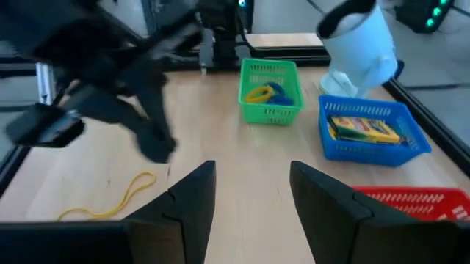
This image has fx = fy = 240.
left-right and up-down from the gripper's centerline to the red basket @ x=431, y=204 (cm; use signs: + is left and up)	-25.5, -15.0
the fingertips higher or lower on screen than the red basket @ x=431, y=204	higher
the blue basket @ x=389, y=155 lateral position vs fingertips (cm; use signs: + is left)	-23.2
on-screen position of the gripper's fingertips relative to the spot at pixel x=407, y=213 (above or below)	above
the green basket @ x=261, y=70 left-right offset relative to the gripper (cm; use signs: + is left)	-5.0
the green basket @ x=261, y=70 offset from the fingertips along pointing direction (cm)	44.1
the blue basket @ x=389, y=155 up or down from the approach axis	down
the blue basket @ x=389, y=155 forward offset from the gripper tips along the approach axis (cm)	23.7
